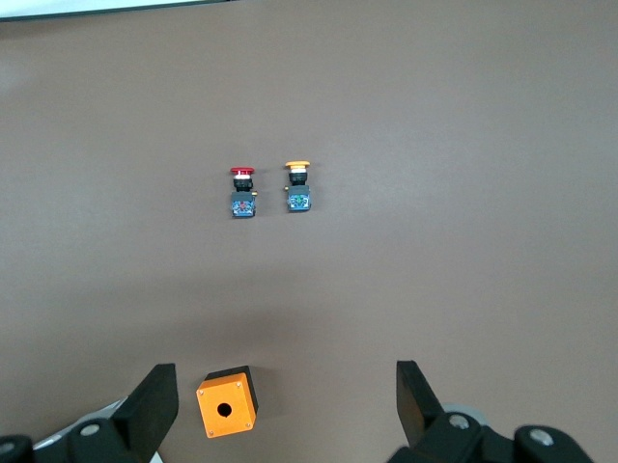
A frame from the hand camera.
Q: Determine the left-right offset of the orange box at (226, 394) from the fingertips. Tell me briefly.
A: About 113 mm left.
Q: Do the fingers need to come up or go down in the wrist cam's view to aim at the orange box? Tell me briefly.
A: Down, as the camera sees it.
